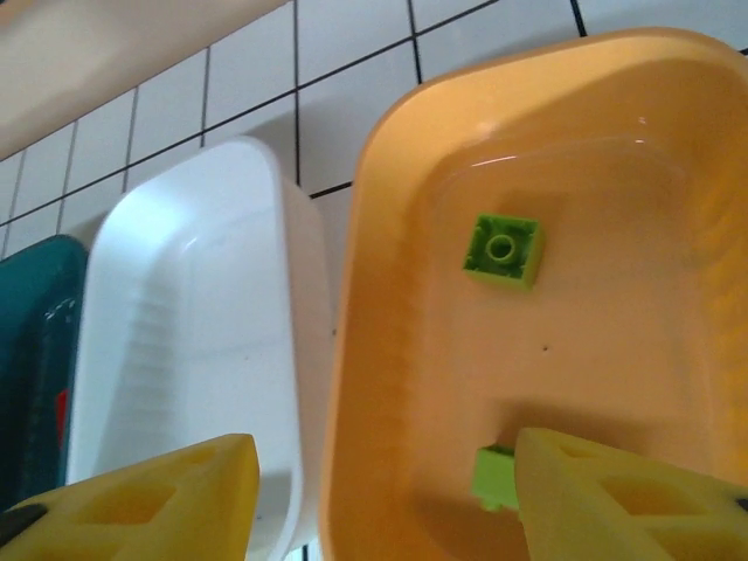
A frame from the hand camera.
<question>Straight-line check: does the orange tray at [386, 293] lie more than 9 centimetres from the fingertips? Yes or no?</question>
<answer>Yes</answer>
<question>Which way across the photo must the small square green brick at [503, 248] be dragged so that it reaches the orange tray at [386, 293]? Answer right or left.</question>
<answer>left</answer>
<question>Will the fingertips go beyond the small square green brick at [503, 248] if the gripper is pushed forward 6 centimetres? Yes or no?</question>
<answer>No</answer>
